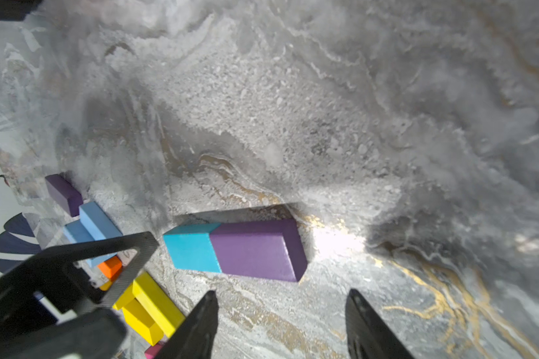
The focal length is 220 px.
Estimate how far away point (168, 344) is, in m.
0.066
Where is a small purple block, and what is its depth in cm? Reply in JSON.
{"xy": [259, 249], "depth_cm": 12.6}
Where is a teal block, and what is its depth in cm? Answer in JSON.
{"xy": [186, 240], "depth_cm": 16.0}
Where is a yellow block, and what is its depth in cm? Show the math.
Position in the image: (152, 297)
Edges: (147, 312), (166, 296)
Span in the image = √((166 - 147)² + (312 - 296)²) = 25 px
Physical span ≈ 2.6 cm
Distance from the camera = focal length × physical span / span in the image = 220 × 2.6 / 25 = 22.9 cm
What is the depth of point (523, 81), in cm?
6.9
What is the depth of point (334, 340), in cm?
14.0
